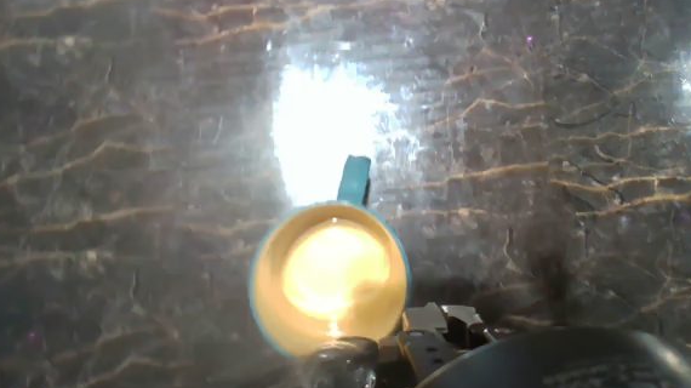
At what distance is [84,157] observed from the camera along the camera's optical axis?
372 millimetres

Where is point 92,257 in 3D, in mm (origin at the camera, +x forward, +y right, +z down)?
(371, -170, 43)

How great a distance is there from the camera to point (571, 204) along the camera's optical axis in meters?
0.385

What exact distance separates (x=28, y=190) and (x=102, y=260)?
0.068 meters

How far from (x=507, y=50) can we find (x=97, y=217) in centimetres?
30.4

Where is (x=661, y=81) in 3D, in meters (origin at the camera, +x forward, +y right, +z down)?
(0.390, 0.223, -0.079)

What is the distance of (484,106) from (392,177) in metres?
0.082

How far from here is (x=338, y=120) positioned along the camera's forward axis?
38.0 centimetres

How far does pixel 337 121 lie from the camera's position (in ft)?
1.247

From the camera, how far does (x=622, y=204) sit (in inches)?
15.20

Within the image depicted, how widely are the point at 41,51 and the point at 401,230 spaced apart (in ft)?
0.897

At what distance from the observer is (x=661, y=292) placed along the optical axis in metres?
0.386

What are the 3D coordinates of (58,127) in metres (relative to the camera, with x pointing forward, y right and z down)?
(0.372, -0.193, -0.045)

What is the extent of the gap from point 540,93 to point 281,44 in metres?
0.183

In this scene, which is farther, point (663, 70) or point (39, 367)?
point (663, 70)

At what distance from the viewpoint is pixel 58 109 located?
37.3 cm

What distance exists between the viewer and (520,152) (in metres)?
0.384

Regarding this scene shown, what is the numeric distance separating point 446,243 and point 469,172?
0.169 feet

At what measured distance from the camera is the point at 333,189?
1.244 ft
